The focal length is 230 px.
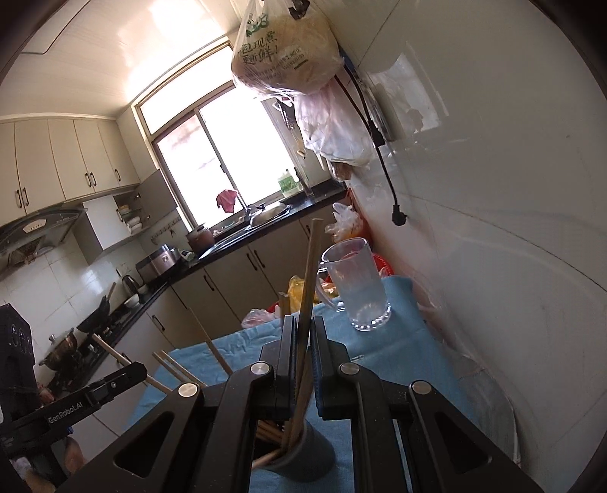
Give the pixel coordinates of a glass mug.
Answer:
(357, 284)

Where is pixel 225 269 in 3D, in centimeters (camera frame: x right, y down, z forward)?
(-50.0, 4.8, 152.9)

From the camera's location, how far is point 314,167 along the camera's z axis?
5.654 feet

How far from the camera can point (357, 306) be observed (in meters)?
0.393

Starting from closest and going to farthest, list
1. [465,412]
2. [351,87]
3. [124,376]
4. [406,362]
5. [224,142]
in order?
[124,376], [465,412], [406,362], [351,87], [224,142]

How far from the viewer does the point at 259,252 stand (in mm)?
1478

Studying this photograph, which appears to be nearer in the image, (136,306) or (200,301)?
(136,306)

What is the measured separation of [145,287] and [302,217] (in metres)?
1.358

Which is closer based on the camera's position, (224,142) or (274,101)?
(274,101)

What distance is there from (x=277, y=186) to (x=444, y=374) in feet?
6.182

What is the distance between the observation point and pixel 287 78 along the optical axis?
1.166ft

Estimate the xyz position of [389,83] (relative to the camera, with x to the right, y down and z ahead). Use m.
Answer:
(0.146, -0.292, 0.274)

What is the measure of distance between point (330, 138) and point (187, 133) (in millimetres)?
1887

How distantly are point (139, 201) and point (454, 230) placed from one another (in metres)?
2.443

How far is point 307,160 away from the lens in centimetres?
170.7

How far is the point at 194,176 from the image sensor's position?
1.904 metres

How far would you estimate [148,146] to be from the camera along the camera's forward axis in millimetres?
1686

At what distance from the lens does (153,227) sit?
196.1 cm
